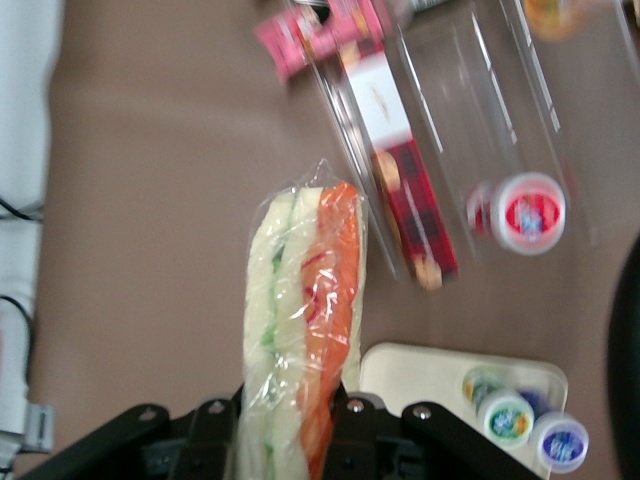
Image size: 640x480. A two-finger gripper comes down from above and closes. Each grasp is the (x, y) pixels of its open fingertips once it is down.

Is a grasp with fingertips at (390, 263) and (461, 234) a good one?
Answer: No

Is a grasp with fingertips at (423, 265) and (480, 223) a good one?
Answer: No

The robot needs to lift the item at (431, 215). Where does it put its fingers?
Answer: [[364, 179], [425, 156]]

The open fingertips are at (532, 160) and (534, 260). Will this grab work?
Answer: Yes

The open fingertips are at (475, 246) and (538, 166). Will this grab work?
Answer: Yes

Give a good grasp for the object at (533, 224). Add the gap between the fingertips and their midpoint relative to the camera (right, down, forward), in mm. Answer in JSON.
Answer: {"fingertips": [[509, 261], [522, 163]], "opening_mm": 85, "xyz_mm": [166, -24, 332]}

